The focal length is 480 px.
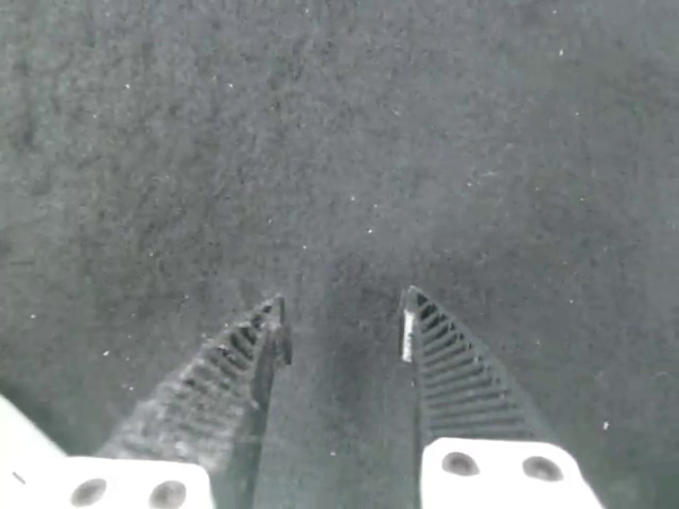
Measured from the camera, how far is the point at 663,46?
0.499 ft

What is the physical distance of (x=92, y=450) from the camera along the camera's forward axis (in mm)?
144

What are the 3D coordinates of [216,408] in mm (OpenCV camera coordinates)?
(-22, 30, 90)

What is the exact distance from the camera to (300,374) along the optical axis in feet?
0.478

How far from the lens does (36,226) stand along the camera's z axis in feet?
0.485

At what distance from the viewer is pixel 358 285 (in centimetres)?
14.7

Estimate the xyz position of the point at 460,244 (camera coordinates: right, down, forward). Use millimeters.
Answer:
(39, -1, 149)

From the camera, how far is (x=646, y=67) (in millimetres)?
152

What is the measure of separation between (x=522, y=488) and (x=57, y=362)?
0.133 metres

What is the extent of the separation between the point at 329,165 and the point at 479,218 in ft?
0.161

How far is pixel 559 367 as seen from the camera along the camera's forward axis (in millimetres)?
147

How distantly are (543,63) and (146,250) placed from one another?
136mm

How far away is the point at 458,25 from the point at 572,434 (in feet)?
0.427

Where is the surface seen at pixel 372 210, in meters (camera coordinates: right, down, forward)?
(0.012, -0.012, 0.149)

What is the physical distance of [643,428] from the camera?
145 millimetres

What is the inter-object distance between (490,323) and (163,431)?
100 millimetres

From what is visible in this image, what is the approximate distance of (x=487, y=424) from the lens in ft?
0.285

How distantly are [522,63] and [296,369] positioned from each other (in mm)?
118
